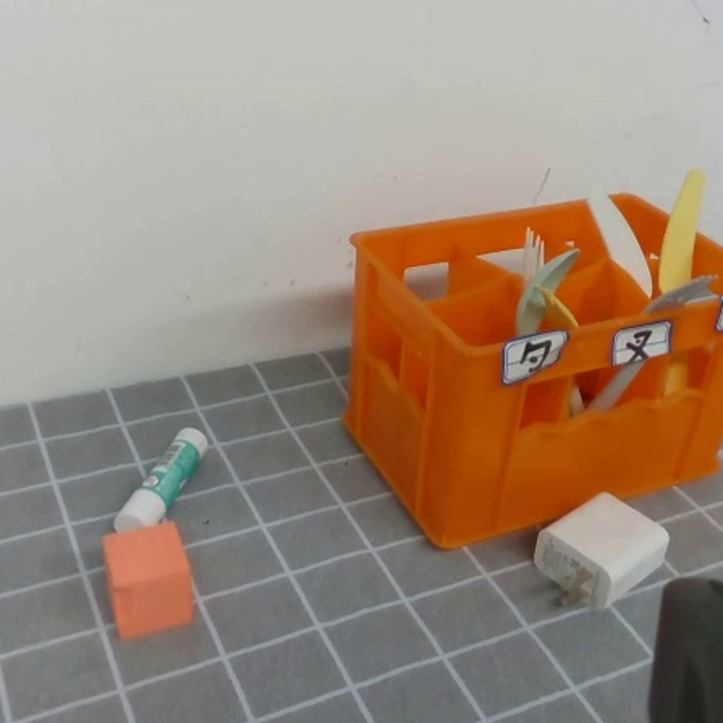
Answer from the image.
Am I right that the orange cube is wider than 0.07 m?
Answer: No
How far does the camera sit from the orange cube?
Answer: Approx. 0.468 m
